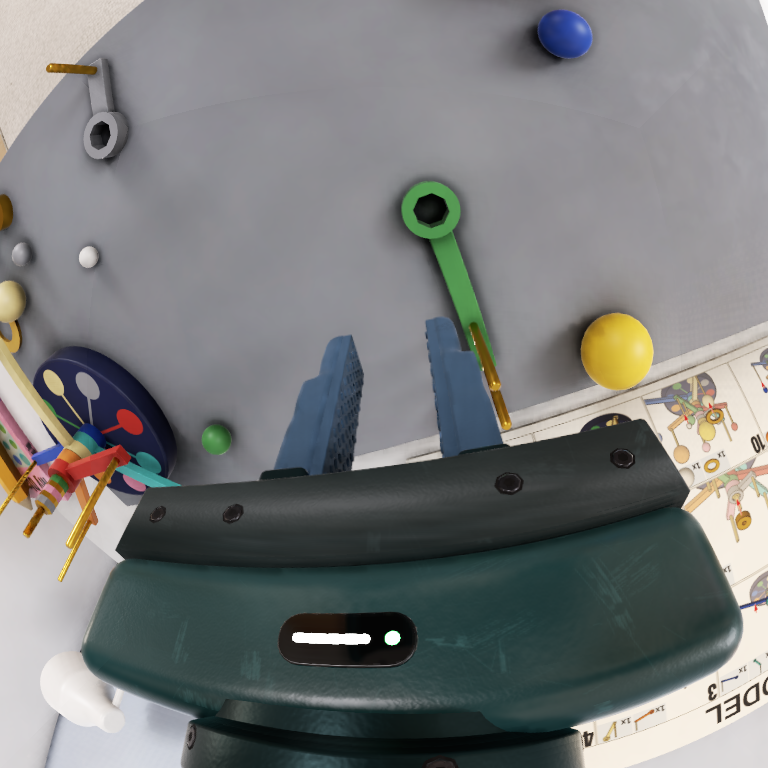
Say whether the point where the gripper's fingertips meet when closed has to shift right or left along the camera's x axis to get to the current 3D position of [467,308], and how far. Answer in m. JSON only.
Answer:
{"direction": "right", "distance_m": 0.048}

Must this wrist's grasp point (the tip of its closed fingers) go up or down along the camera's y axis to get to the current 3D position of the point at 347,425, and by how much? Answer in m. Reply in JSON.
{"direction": "down", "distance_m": 0.028}

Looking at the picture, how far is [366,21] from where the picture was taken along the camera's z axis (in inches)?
5.36

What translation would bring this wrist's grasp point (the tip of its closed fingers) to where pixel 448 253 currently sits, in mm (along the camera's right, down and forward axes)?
(33, -60, 55)

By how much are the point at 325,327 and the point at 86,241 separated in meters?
0.20

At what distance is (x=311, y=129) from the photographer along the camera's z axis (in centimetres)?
17.4

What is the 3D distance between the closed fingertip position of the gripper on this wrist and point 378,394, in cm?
12.6

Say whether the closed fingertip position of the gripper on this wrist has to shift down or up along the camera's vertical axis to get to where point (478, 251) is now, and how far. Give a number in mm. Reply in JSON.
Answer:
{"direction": "up", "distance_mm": 65}

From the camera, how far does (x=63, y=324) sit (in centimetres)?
24.7

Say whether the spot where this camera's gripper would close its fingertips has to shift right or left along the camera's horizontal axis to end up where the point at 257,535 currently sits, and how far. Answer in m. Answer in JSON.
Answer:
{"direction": "left", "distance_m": 0.026}

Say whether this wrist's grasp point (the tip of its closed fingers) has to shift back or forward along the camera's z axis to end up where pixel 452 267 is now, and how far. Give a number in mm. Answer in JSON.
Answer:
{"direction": "forward", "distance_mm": 59}

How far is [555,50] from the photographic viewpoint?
0.13 meters

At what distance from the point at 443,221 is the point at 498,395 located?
103 millimetres

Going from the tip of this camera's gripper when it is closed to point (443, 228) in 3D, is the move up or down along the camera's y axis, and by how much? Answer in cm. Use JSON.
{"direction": "up", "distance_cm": 7.1}

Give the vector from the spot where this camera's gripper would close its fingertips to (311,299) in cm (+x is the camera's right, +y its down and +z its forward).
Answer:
(-5.0, -3.9, 8.3)

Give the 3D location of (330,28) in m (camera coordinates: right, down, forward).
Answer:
(-0.029, -0.192, 0.139)

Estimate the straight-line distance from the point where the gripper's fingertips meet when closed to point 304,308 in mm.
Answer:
108

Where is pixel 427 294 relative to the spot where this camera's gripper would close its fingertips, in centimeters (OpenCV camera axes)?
(2.3, -4.1, 7.8)

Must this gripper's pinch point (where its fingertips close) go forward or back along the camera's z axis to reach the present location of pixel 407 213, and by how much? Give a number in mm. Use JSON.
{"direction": "forward", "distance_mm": 39}
